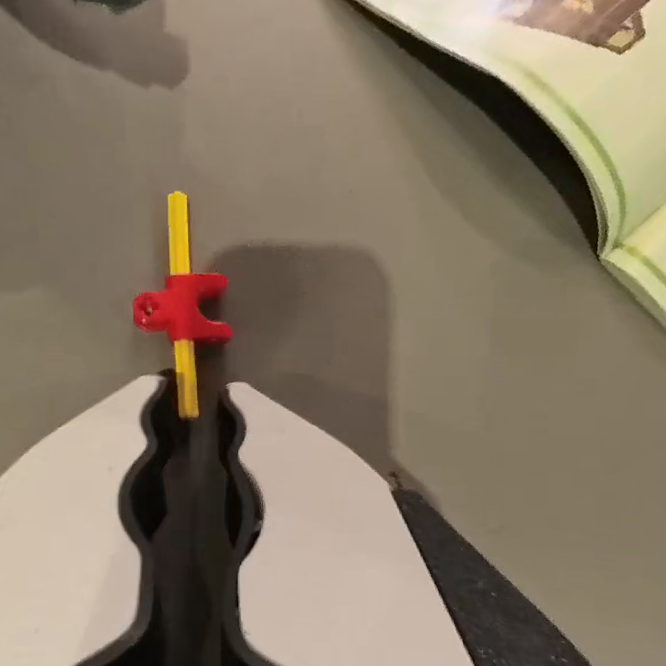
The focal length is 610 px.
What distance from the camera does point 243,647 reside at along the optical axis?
0.213ft

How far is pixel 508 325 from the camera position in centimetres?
17.1

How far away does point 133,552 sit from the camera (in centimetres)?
7.5

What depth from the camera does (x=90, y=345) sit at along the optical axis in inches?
5.48

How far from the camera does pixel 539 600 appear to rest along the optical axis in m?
0.150

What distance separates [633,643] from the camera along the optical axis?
0.153 metres

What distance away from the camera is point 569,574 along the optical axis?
0.154 metres
